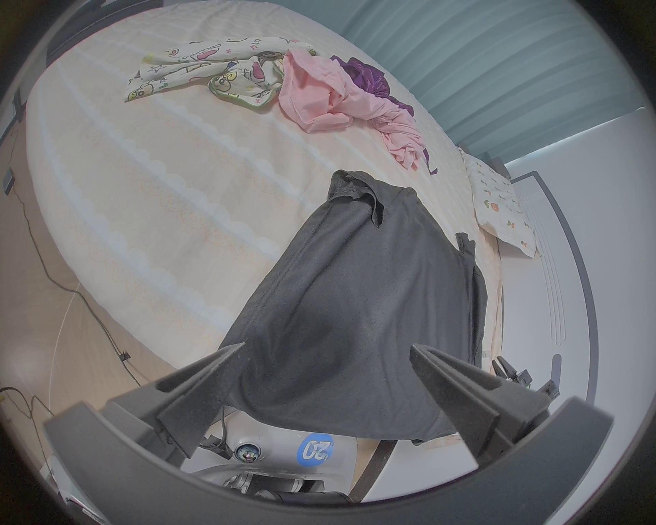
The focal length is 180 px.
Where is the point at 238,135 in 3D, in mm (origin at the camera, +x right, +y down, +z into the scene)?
(-106, -151, 170)

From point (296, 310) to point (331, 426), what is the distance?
0.506ft

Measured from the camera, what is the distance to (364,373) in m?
0.19

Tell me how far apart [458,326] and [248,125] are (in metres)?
0.53

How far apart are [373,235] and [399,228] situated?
65 millimetres

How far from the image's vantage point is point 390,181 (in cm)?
30.0

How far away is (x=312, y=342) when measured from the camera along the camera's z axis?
16.5 centimetres

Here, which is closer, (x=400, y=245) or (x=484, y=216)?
(x=400, y=245)

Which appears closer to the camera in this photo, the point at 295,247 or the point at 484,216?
the point at 295,247

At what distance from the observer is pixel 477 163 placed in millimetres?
779

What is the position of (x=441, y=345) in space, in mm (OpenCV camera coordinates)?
(216, 156, 280)

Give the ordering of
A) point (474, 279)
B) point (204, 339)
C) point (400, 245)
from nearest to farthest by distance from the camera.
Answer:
point (204, 339) < point (400, 245) < point (474, 279)

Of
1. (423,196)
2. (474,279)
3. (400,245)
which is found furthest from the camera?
(474,279)

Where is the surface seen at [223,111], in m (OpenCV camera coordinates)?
(-0.133, -0.193, 0.164)

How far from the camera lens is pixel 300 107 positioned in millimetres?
193

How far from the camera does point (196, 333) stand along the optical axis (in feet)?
0.40

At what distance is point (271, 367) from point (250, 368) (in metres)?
0.02

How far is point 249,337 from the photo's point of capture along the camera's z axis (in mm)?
138

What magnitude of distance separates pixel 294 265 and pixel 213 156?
0.15 metres

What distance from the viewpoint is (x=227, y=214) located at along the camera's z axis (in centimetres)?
15.2

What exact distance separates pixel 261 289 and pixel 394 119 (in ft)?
1.42

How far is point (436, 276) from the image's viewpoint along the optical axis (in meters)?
0.31

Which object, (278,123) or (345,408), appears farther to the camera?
(278,123)
